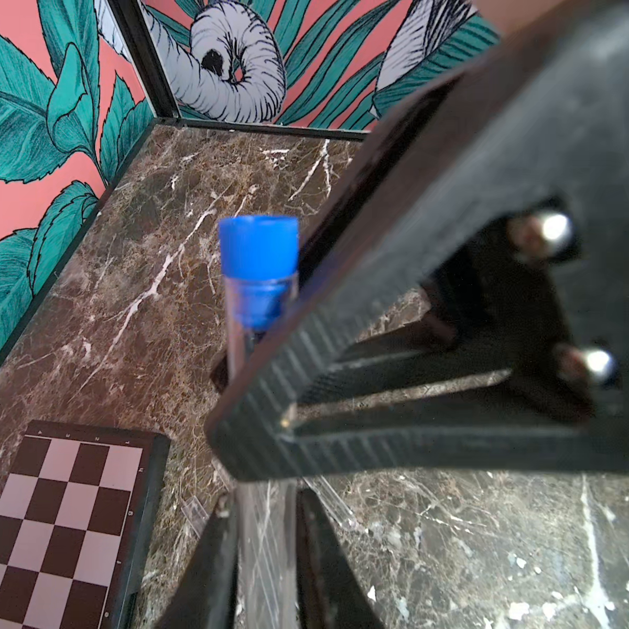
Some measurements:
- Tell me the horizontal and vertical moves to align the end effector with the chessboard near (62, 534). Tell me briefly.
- Shift it 0.17 m to the left and 0.21 m down.
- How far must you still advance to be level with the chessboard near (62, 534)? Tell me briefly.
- Estimated 0.12 m.
